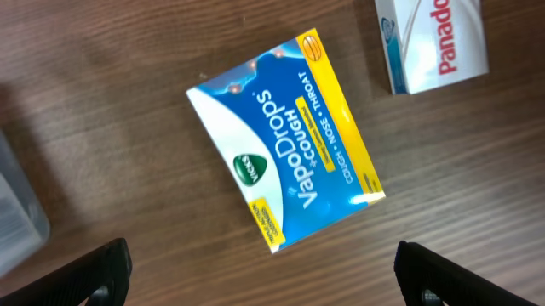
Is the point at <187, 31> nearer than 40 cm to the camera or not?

yes

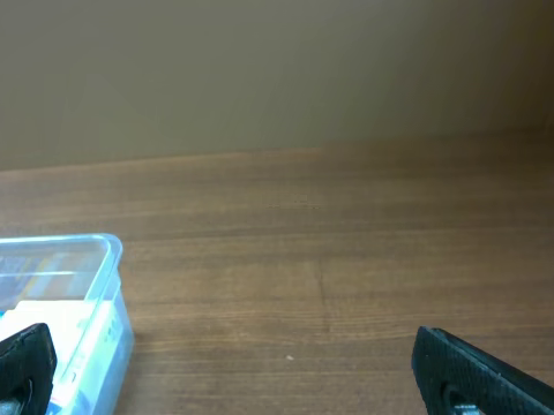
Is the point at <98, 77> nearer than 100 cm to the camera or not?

yes

